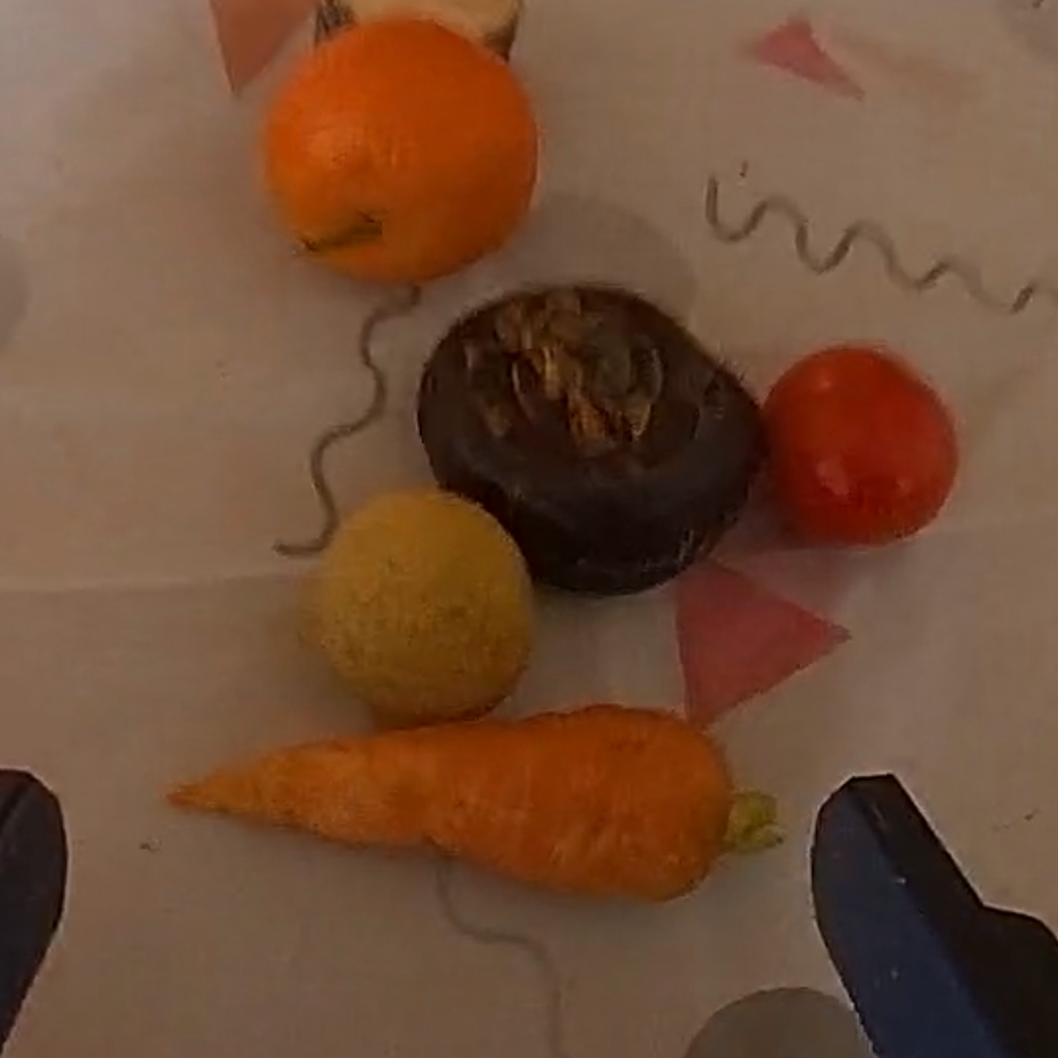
Operator: Direction check: does moving the yellowish fruit at (418, 613) to the dark fruit at (582, 416) mean going left or right in the image?
Robot: Right
Operator: The yellowish fruit at (418, 613) narrower than 5.8 centimetres?
Robot: Yep
Operator: Given the yellowish fruit at (418, 613), is the dark fruit at (582, 416) down or up from it in the picture?
Robot: Up
